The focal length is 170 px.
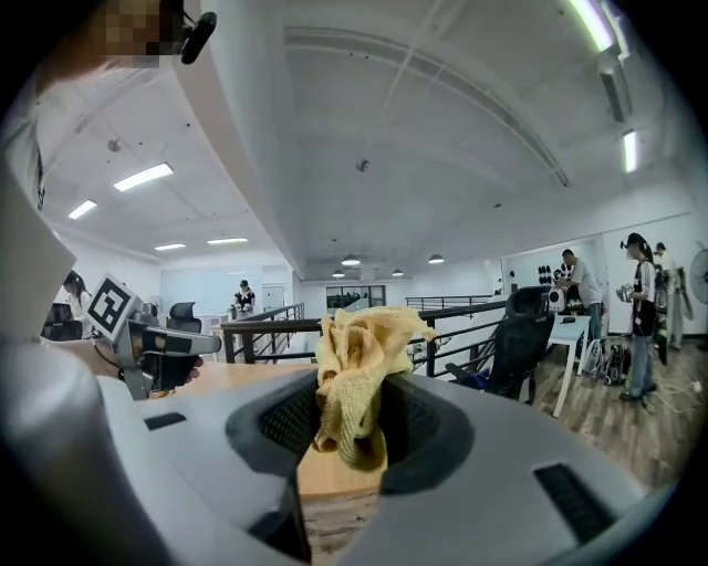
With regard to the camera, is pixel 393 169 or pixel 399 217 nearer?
pixel 393 169

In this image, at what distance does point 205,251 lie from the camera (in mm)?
4511

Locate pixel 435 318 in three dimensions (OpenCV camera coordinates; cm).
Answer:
(69.4, 26.9, 132.6)

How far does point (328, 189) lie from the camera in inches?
130.14

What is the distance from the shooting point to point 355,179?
303.1cm

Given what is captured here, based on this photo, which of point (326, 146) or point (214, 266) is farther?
point (214, 266)

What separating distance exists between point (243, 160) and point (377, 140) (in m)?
2.147

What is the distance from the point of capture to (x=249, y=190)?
4.121 ft

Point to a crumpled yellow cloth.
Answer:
(361, 370)

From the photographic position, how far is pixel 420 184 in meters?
3.114

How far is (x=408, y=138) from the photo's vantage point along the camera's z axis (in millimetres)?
2010

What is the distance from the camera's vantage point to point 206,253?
452.6 cm

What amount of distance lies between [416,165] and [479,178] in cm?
149.7

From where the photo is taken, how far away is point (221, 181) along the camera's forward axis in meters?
2.586

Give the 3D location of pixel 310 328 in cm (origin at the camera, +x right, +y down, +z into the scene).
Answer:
(-28.9, 27.8, 108.2)

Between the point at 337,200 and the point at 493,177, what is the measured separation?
355.2cm

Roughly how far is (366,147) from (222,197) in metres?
3.411

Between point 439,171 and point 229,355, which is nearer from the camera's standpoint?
point 229,355
